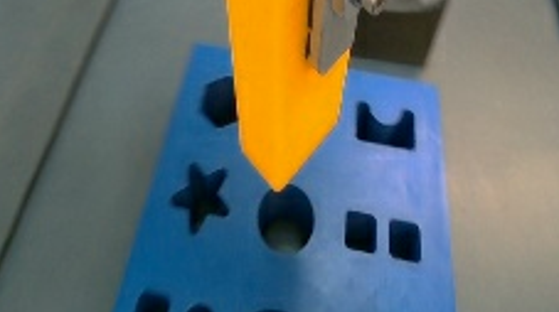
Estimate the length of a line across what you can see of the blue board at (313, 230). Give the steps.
Physical span ~ 23.0 cm
Edges: (139, 230), (449, 230)
Span in the image = 449 - 139 = 310 px
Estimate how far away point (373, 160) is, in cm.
31.4
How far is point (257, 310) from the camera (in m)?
0.26
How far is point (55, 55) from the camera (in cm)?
38.3
